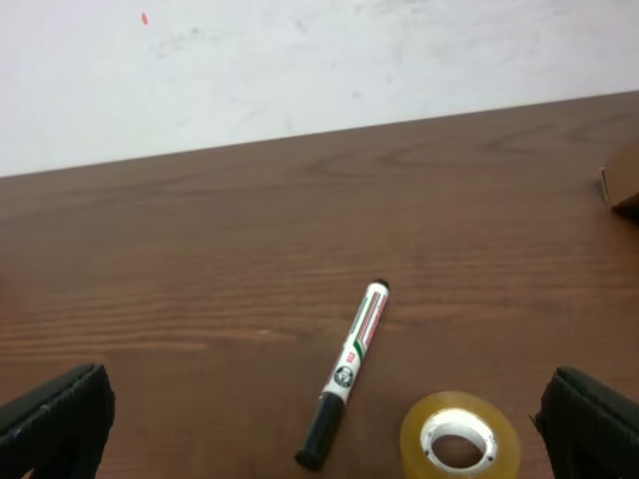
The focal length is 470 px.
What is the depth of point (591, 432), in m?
0.08
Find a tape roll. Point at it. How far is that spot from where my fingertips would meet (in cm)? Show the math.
Where the fingertips would meet: pixel (316, 392), depth ≈ 9.5 cm
Tape roll: pixel (456, 413), depth ≈ 23.2 cm
Ahead = object depth - fingertip depth = 23.2 - 9.5 = 13.7 cm
Right of the fingertips ≈ 6.9 cm
Down from the fingertips ≈ 5.9 cm
Distance = √(ahead² + right² + down²) = √(13.7² + 6.9² + 5.9²) = 16.4 cm
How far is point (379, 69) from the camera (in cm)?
56.0
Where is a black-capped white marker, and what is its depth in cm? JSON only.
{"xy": [333, 398], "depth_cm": 25.8}
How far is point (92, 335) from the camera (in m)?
0.35
